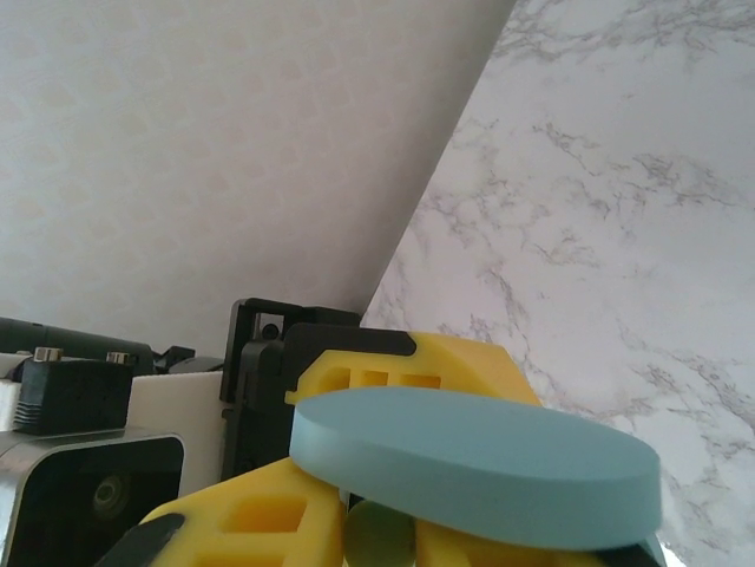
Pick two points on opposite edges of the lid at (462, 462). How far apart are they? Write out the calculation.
Physical span ≈ 5.2 cm
Endpoints: (293, 429), (661, 502)
Span in pixels = √((661 − 293)² + (502 − 429)²) = 375 px
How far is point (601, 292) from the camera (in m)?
0.425
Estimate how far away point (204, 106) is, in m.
0.559
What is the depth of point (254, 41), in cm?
55.3
